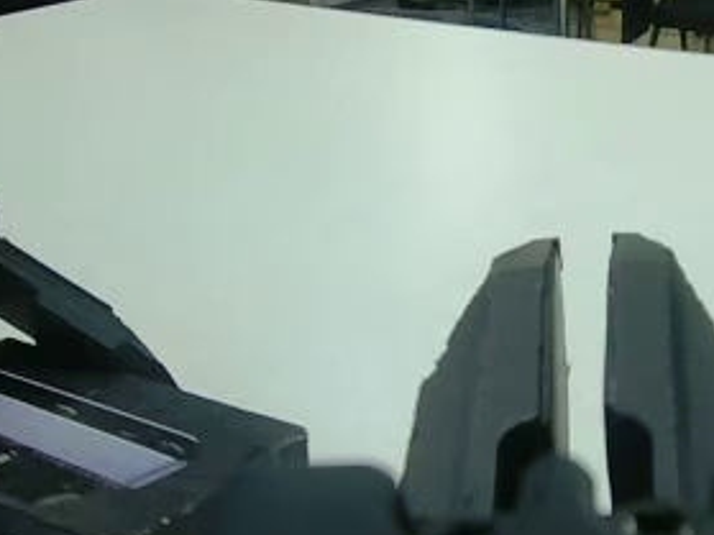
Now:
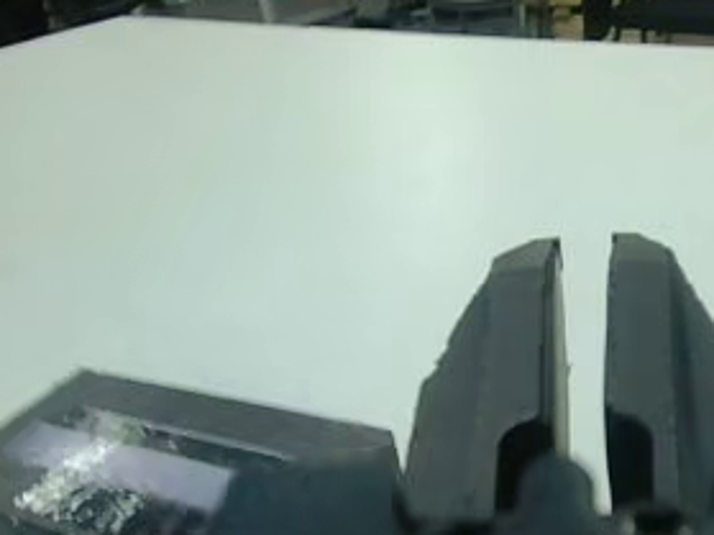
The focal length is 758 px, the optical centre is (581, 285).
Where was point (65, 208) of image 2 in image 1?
[36, 174]
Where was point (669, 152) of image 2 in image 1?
[654, 159]
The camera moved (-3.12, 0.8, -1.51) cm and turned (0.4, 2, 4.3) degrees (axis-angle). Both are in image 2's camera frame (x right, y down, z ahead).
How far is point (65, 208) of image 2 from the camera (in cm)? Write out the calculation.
Same point in image 1: (36, 174)
Lens distortion: small
With the camera's turn undone = (36, 174) rotated by (-0.4, -2, -4.3) degrees = (-12, 220)
Shift in x = -12 − 65 = -77 px
Pixels from centre = -12 − 581 = -593 px
Depth = (focal length × move right − pixels from centre × move ahead) ÷ shift = (758 × (-3.12) − (-593) × (-1.51)) ÷ (-77) = (-2364.96 − 895.43) ÷ (-77) = -3260.39 ÷ (-77) = 42.3 cm
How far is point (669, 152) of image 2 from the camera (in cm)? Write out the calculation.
Same point in image 1: (654, 159)
Lens distortion: small
With the camera's turn undone = (654, 159) rotated by (-0.4, -2, -4.3) degrees = (618, 161)
Shift in x = 618 − 669 = -51 px
Pixels from centre = 618 − 581 = 37 px
Depth = (focal length × move right − pixels from centre × move ahead) ÷ shift = (758 × (-3.12) − 37 × (-1.51)) ÷ (-51) = (-2364.96 − (-55.87)) ÷ (-51) = -2309.09 ÷ (-51) = 45.3 cm
